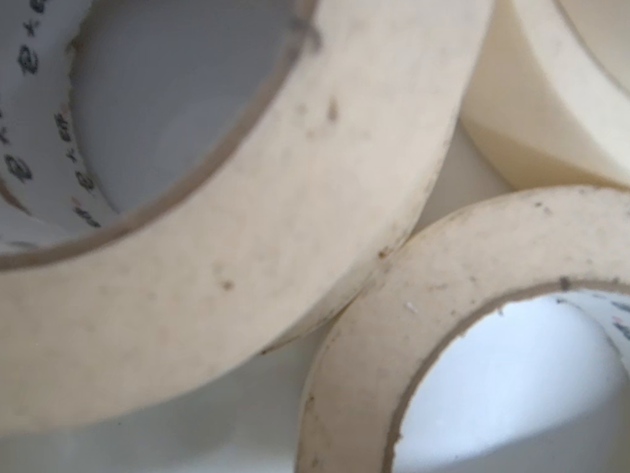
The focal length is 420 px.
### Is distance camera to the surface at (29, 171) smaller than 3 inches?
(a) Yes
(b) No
(b) No

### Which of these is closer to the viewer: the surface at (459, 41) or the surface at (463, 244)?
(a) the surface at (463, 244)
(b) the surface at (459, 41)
(b) the surface at (459, 41)

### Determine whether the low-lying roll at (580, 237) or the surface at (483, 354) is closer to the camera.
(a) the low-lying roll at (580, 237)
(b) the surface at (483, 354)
(a) the low-lying roll at (580, 237)

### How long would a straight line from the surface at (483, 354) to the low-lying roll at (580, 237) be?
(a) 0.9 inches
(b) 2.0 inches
(b) 2.0 inches

